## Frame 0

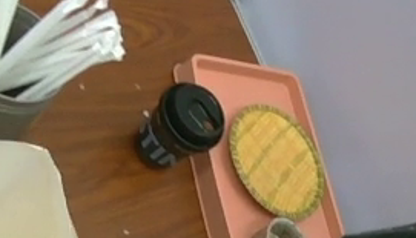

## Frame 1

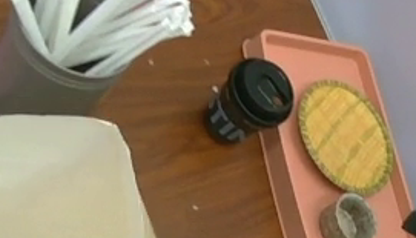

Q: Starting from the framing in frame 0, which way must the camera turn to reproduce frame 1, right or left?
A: Left
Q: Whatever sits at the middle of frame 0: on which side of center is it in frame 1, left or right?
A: Right
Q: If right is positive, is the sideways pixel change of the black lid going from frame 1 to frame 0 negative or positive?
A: Negative
